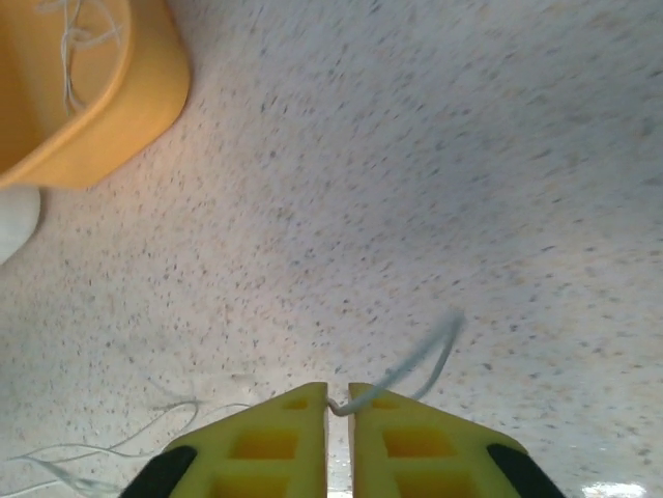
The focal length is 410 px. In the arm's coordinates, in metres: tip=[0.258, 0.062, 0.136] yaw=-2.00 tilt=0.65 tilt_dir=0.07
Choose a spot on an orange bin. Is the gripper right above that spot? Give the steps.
Orange bin: pixel (122, 56)
Spot straight below the gripper: (422, 341)
Error right in the image ≈ -0.137 m
Error up in the image ≈ 0.148 m
Image right, in the arm's axes = (cos(yaw), sin(yaw)) = (cos(-2.00), sin(-2.00)) = (-0.416, -0.909)
Image up, in the arm's axes = (-sin(yaw), cos(yaw)) = (0.909, -0.416)
Move = error right × image right + error up × image up = -0.137 × (-0.416, -0.909) + 0.148 × (0.909, -0.416) = (0.192, 0.063) m
Target = tip + move = (0.258, 0.062) + (0.192, 0.063) = (0.450, 0.125) m
Distance to move = √(0.192² + 0.063²) = 0.202 m
Lined up (within 0.02 m)? 0.202 ≥ 0.02, so no
